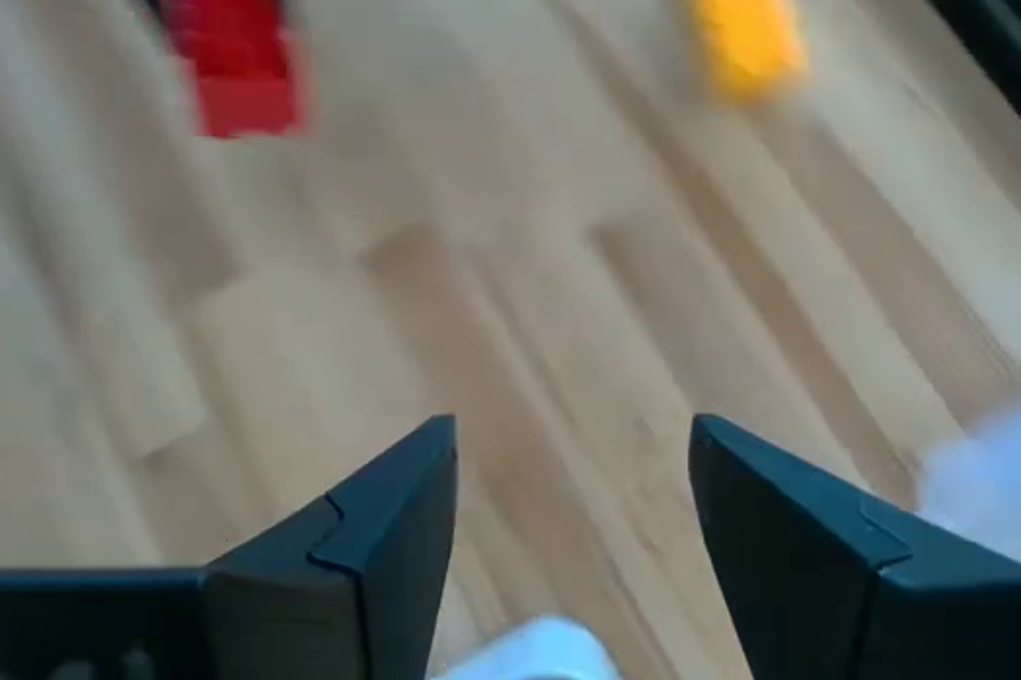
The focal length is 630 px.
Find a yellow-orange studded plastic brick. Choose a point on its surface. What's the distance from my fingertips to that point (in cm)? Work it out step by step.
Where the fingertips would meet: at (581, 440), depth ~ 10.9 cm
Yellow-orange studded plastic brick: at (745, 12), depth ~ 25.8 cm
Forward = object depth - fingertip depth = 25.8 - 10.9 = 14.9 cm
Right of the fingertips ~ 8.2 cm
Down from the fingertips ~ -15.0 cm
Straight-line distance = sqrt(forward**2 + right**2 + down**2) = sqrt(14.9**2 + 8.2**2 + (-15.0)**2) = 22.7 cm
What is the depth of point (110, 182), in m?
0.29
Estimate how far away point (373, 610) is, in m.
0.06
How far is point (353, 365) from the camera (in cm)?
27.1
